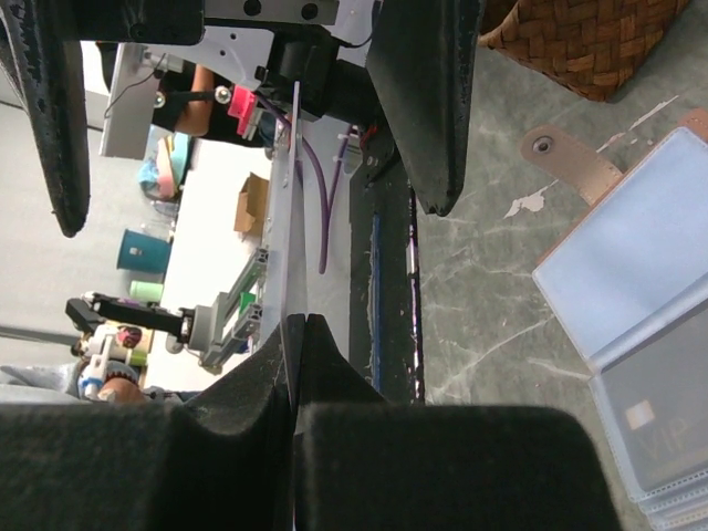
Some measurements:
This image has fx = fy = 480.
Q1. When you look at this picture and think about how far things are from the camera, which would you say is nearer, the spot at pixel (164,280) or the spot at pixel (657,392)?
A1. The spot at pixel (657,392)

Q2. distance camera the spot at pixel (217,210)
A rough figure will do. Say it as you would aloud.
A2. Three thousand eighteen millimetres

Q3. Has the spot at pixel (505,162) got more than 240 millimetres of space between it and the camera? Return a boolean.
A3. True

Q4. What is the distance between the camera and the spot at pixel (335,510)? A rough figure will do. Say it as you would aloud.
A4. Twenty-nine millimetres

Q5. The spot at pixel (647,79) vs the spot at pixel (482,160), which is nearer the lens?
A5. The spot at pixel (647,79)

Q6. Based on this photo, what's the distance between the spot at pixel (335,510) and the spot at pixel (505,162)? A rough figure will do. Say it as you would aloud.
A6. Three hundred thirty-five millimetres

